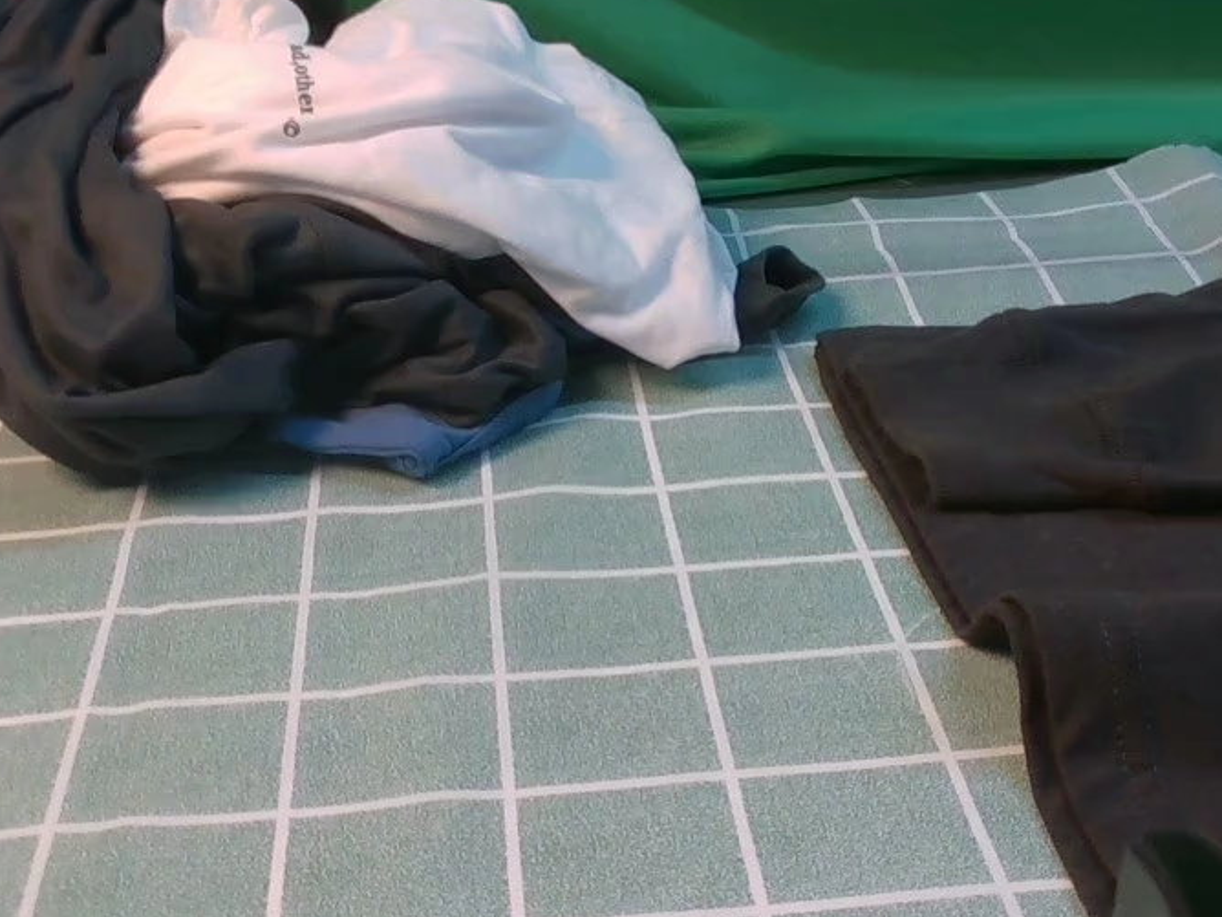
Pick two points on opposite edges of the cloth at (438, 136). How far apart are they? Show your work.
Physical span ≈ 17.4 cm
Endpoints: (167, 42), (716, 232)
Span in the image = √((716 − 167)² + (232 − 42)²) = 581 px
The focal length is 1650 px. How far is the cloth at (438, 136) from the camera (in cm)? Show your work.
Distance = focal length × physical span ÷ span in the image = 1650 × 17.4 ÷ 581 = 49.4 cm
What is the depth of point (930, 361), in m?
0.50
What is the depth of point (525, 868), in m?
0.34
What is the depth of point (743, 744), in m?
0.36
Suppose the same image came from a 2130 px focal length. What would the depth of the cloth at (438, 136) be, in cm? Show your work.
Distance = focal length × physical span ÷ span in the image = 2130 × 17.4 ÷ 581 = 63.8 cm
